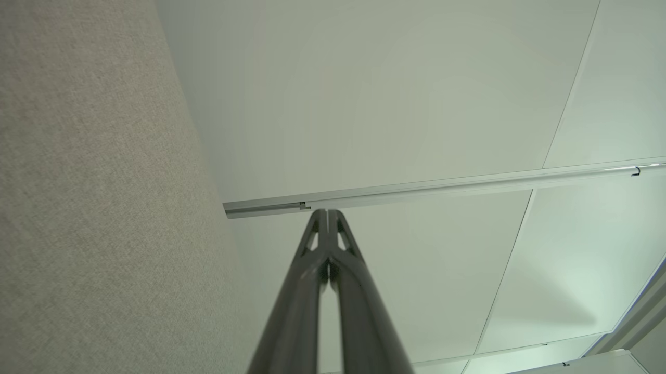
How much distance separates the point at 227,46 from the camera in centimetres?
54.8

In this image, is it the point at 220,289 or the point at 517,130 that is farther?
the point at 517,130

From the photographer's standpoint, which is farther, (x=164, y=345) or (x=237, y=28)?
(x=237, y=28)

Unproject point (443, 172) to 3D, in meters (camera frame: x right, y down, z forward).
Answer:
(0.341, -0.077, 0.781)

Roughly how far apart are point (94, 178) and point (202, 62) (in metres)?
0.492

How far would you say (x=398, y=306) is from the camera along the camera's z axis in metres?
1.088

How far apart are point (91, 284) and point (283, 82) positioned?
0.550 m

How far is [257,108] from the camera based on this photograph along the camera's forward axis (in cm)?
62.6

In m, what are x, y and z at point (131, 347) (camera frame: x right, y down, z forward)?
(-0.157, 0.118, 0.191)

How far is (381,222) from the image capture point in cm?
88.4

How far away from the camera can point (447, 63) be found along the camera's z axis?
0.610 metres

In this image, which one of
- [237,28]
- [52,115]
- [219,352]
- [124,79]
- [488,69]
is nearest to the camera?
[52,115]

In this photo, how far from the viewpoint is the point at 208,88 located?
0.588 m

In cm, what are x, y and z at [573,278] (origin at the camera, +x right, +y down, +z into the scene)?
(109.9, 36.9, 111.2)

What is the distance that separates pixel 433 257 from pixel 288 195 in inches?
24.99

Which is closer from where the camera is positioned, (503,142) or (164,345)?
(164,345)

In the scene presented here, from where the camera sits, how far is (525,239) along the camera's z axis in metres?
1.017

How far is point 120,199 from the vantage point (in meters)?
0.201

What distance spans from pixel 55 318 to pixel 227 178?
23.93 inches

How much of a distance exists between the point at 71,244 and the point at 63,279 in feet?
0.071

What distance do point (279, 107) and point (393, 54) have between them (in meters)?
0.299

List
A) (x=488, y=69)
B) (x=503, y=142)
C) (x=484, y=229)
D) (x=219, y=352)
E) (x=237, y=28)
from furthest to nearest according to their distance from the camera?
(x=484, y=229) → (x=503, y=142) → (x=488, y=69) → (x=237, y=28) → (x=219, y=352)

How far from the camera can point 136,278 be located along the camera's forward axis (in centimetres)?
20.7
